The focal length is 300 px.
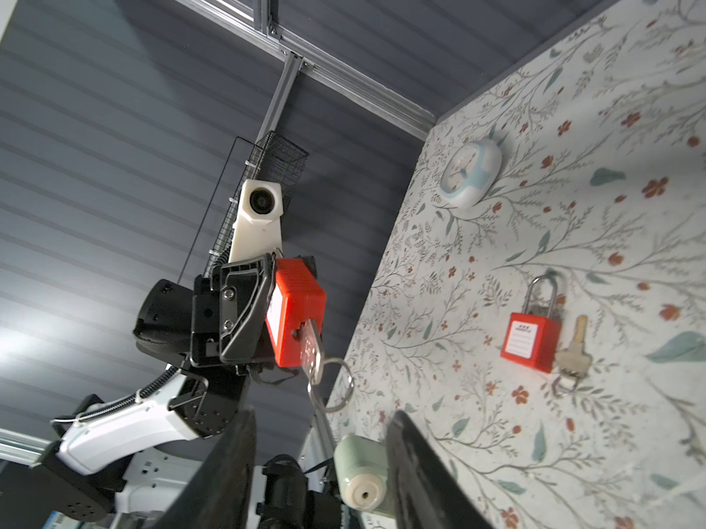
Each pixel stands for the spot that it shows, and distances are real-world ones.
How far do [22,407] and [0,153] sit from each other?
1.702 feet

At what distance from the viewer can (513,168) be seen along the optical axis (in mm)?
429

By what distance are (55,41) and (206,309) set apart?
78.1 centimetres

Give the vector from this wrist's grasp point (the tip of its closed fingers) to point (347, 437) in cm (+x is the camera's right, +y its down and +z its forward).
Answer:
(0.1, 17.4, 32.0)

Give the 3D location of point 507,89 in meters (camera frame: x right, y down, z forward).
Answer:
(0.250, -0.269, 0.510)

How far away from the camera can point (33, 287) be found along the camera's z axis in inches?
22.72

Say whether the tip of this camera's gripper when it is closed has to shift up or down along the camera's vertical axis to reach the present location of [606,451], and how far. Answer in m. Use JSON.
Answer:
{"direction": "down", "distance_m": 0.077}

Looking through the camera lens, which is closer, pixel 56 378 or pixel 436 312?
pixel 436 312

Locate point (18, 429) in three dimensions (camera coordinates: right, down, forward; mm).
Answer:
(-743, 345, 590)

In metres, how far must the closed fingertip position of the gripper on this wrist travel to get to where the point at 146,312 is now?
0.233

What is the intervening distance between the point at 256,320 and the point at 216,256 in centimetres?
56.6

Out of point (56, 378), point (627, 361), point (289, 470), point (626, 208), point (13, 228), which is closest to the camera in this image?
point (627, 361)

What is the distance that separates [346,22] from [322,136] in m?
0.226

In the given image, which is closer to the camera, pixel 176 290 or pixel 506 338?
pixel 176 290

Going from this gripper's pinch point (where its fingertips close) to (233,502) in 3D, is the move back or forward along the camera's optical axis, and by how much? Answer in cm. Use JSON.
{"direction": "back", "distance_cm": 3.5}

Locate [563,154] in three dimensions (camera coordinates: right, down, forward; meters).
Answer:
(0.238, -0.119, 0.364)

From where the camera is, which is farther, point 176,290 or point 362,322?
point 362,322

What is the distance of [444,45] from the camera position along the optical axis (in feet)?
1.865

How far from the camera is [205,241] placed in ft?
2.199

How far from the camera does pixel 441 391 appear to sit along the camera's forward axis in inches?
15.86

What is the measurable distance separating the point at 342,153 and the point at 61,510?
77.8 centimetres

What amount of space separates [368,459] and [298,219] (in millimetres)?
516

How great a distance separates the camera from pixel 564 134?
373 mm

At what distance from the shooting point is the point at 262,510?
418mm

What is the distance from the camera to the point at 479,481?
314 millimetres

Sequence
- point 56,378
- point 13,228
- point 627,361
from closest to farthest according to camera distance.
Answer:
point 627,361 → point 13,228 → point 56,378

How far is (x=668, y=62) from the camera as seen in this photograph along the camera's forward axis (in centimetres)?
29.6
